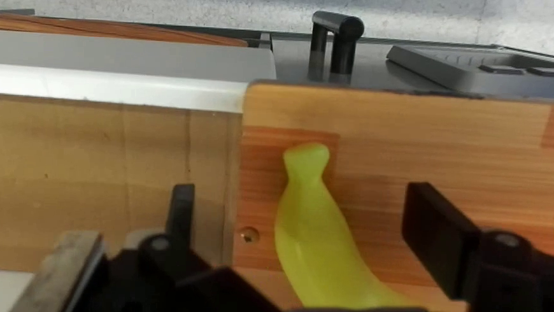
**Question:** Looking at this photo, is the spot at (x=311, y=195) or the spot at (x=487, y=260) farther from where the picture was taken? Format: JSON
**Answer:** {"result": "spot at (x=311, y=195)"}

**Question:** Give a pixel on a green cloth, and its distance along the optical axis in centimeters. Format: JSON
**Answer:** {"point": null, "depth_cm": null}

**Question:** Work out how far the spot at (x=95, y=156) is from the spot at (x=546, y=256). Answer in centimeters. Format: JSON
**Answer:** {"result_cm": 23.0}

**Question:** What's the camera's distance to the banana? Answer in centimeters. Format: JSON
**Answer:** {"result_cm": 16.6}

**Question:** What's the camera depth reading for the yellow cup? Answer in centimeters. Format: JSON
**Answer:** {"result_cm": null}

